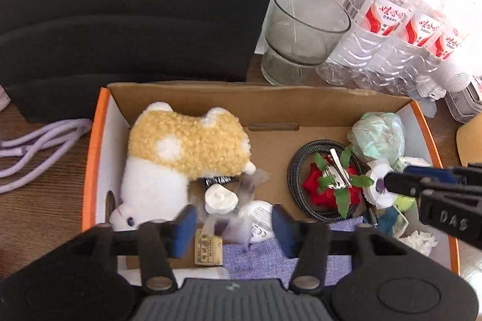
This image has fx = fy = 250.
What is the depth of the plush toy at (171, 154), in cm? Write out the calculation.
Actual size ≈ 10.6 cm
Edges: (121, 184), (236, 118)
Size in the image = √((236 - 121)² + (184 - 118)²) = 133 px
Distance from the camera = focal length × actual size / size in the image = 250 × 10.6 / 133 = 19.9 cm
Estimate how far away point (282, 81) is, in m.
0.280
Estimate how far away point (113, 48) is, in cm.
16.6
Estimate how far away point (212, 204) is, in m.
0.210
